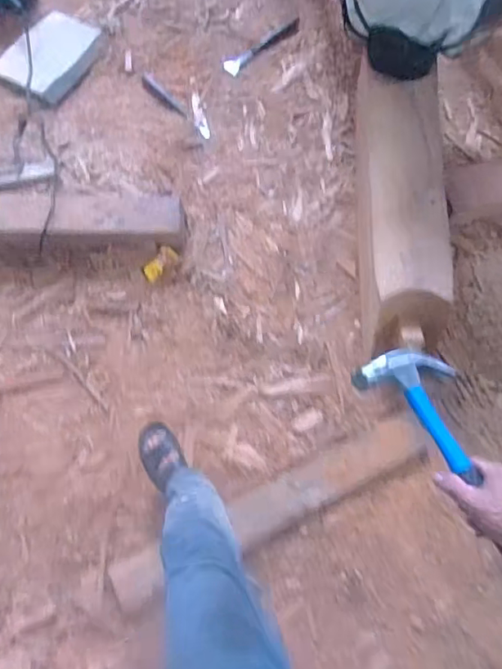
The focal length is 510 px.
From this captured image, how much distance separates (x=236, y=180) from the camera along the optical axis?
5.455 feet

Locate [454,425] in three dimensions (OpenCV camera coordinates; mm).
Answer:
(531, 238, 1345)

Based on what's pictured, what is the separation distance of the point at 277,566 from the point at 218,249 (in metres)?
0.888

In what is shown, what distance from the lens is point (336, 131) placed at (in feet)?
5.634

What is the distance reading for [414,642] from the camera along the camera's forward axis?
1222 mm

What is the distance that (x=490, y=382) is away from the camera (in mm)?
1418

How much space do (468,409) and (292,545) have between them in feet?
1.908

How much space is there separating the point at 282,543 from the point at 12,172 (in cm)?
136.7

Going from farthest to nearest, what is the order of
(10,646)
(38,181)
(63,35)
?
(63,35) > (38,181) > (10,646)

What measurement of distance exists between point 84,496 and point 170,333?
489 millimetres

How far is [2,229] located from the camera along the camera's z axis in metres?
1.508

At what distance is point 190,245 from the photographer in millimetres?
1542

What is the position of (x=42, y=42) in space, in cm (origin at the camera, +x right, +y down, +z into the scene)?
(-76.6, -107.6, 189.4)

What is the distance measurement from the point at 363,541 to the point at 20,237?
127.1cm

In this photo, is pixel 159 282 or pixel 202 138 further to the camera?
pixel 202 138

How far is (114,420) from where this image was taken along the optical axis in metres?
1.387

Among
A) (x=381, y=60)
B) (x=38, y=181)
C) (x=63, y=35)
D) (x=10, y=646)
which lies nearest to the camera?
(x=10, y=646)

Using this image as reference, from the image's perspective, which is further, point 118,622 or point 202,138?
point 202,138

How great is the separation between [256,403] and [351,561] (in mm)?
458

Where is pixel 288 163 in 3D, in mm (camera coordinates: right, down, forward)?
(122, -558, 1686)

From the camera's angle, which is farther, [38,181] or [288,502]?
[38,181]

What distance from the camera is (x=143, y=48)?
1.877 meters

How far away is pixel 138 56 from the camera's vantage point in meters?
1.868
